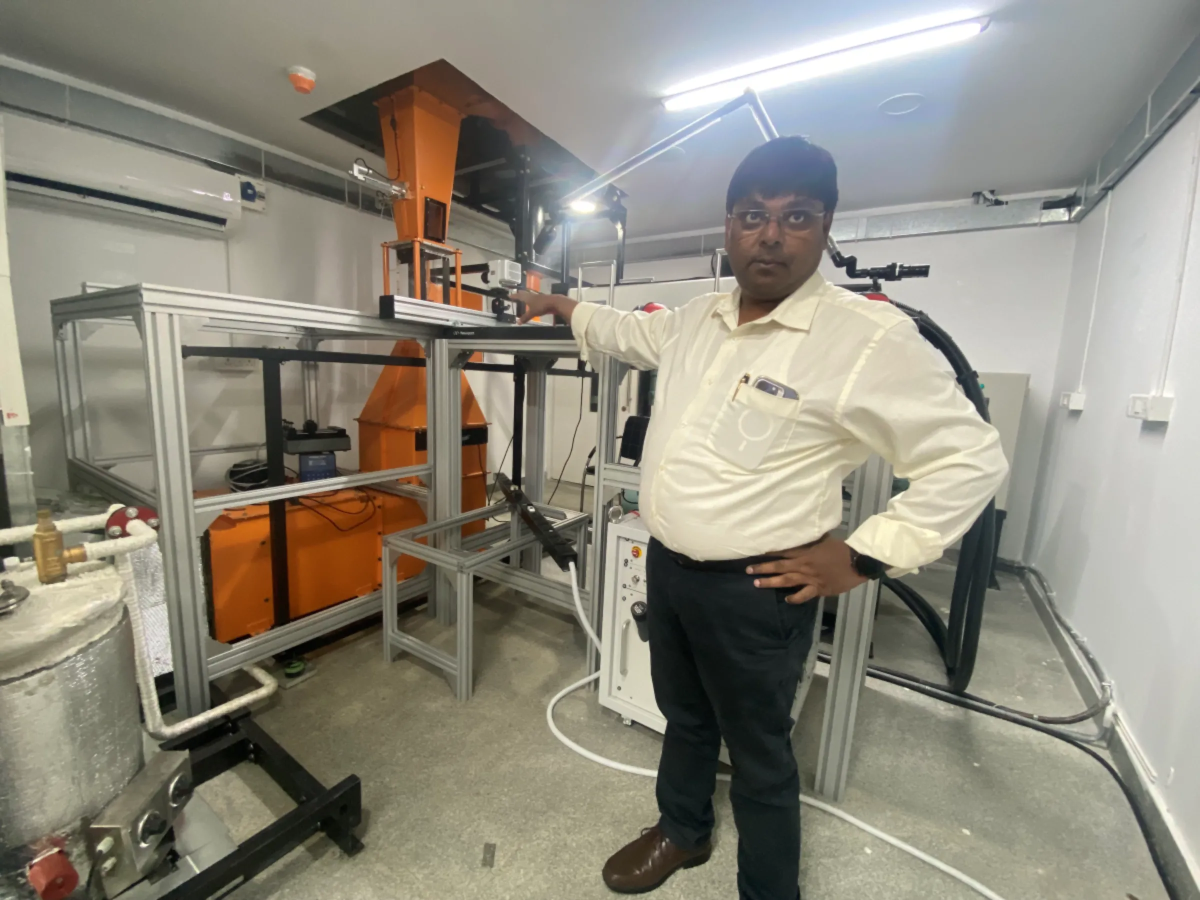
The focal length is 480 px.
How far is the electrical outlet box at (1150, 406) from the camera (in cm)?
178.5
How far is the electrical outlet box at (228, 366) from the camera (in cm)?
280.3
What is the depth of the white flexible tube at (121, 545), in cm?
102.4
